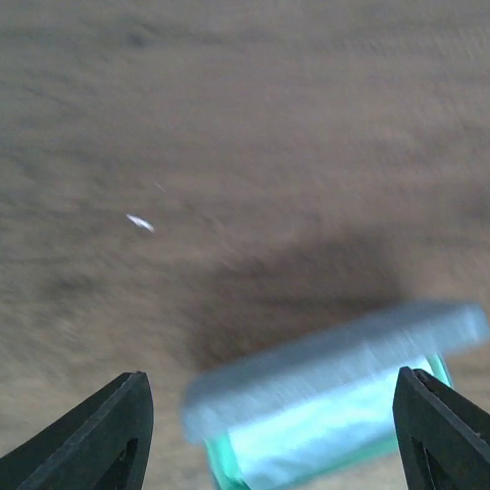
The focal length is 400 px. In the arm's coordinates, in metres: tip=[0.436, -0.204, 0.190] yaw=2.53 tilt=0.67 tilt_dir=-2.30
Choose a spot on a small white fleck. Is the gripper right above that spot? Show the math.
Small white fleck: at (139, 222)
Going straight down, the gripper lands at: (253, 364)
Error right in the image ~ -0.078 m
Error up in the image ~ 0.093 m
Image right, in the arm's axes = (cos(yaw), sin(yaw)) = (cos(2.53), sin(2.53)) = (-0.819, 0.574)
Image up, in the arm's axes = (-sin(yaw), cos(yaw)) = (-0.574, -0.819)
Move = error right * image right + error up * image up = -0.078 * (-0.819, 0.574) + 0.093 * (-0.574, -0.819) = (0.011, -0.121) m
Goal = tip + move = (0.436, -0.204) + (0.011, -0.121) = (0.447, -0.325) m
Length of the move = sqrt(0.011**2 + (-0.121)**2) = 0.121 m
Lined up (within 0.02 m)? 0.121 >= 0.02, so no
